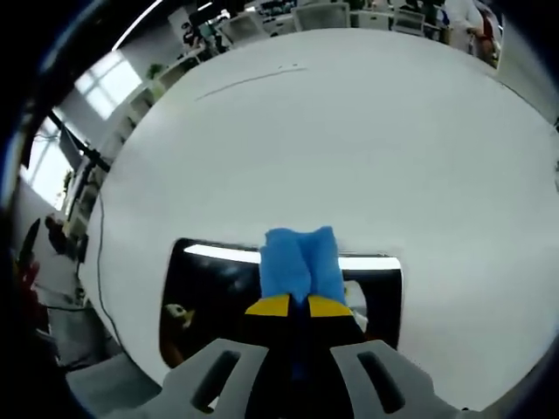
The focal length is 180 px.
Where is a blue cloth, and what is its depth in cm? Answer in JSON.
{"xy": [300, 266], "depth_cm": 11.1}
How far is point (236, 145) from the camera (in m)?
0.23
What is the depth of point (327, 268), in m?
0.11
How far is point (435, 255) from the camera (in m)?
0.12
